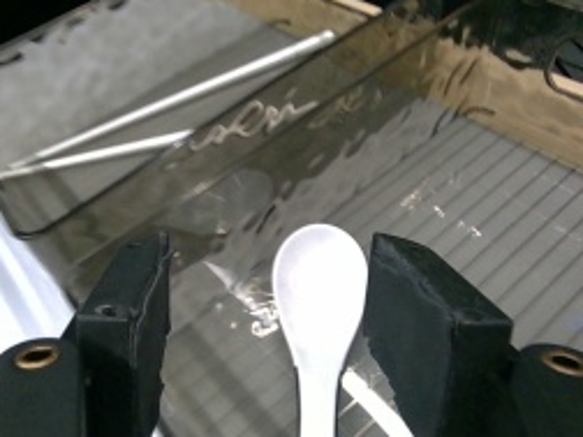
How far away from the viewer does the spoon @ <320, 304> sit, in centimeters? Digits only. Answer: 22
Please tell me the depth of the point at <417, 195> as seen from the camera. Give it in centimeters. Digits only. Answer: 28
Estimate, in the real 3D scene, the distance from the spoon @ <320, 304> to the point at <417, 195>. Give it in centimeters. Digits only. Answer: 10
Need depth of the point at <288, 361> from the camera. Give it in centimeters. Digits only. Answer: 22
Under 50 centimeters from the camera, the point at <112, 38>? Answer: Yep.
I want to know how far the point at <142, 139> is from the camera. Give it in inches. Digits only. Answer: 13
